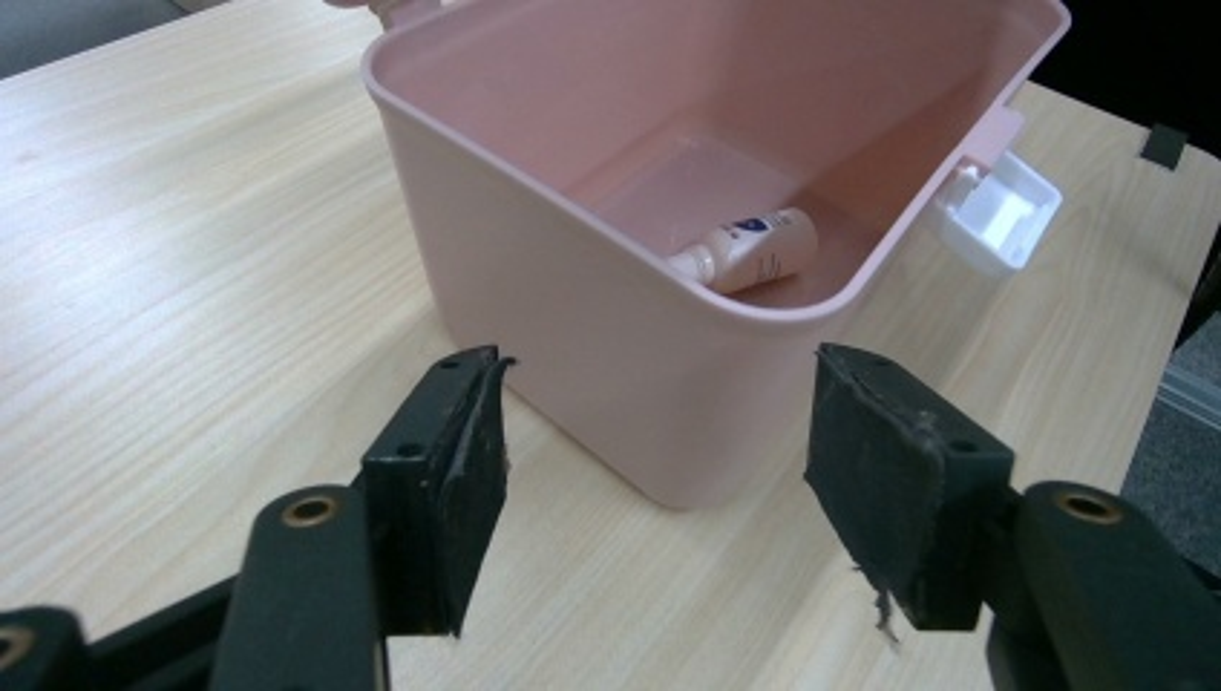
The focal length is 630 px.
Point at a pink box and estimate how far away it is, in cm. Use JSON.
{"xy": [603, 125], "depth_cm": 30.9}
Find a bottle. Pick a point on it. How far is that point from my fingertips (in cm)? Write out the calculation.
Where the fingertips would meet: at (663, 387), depth ≈ 11.4 cm
Bottle: at (753, 251), depth ≈ 28.7 cm
Forward = object depth - fingertip depth = 28.7 - 11.4 = 17.3 cm
Right of the fingertips ≈ 5.6 cm
Down from the fingertips ≈ -5.1 cm
Distance = √(forward² + right² + down²) = √(17.3² + 5.6² + (-5.1)²) = 18.9 cm
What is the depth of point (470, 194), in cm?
17.9
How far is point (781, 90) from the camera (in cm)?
32.0
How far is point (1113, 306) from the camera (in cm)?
32.4
